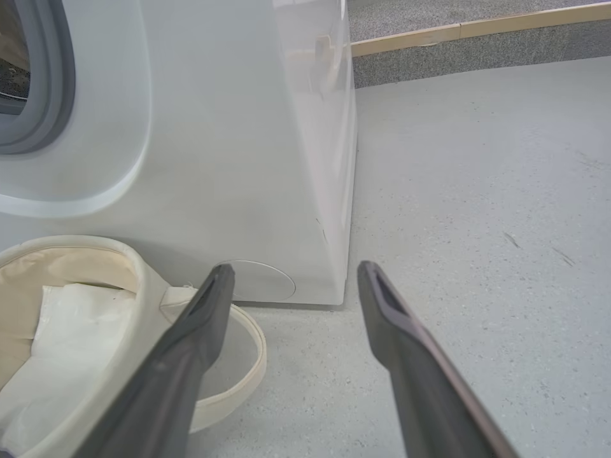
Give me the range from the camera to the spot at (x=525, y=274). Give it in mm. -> Roughly 441 mm
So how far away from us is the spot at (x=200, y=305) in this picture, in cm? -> Roughly 8.5 cm
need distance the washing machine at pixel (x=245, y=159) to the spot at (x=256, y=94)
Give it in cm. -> Roughly 5.7 cm
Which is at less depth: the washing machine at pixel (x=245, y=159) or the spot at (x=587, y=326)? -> The washing machine at pixel (x=245, y=159)
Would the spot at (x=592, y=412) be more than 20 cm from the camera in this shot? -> Yes
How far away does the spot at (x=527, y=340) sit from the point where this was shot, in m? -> Roughly 0.386 m
